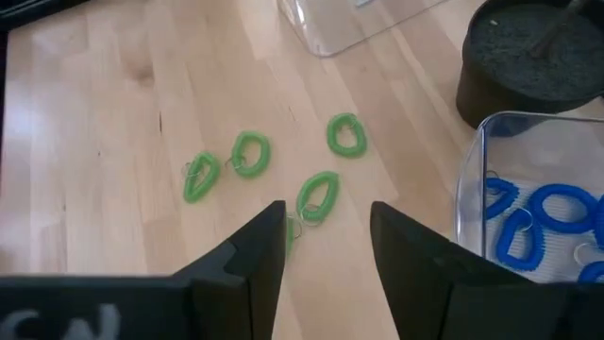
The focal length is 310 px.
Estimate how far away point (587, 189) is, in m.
0.295
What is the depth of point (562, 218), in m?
0.288
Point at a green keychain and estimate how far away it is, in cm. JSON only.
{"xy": [343, 119], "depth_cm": 36.5}
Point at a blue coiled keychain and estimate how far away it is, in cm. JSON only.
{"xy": [578, 227], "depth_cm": 27.8}
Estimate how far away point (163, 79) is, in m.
0.435
